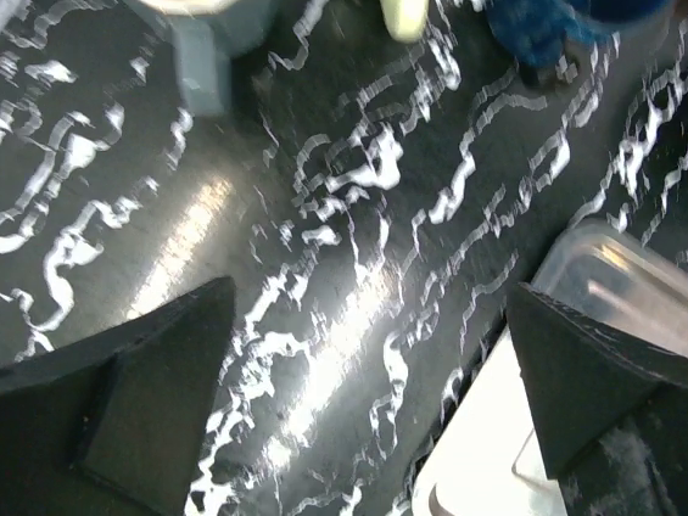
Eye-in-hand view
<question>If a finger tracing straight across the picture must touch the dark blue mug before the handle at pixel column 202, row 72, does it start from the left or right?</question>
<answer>right</answer>
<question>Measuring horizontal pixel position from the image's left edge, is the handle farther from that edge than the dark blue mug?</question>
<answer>no</answer>
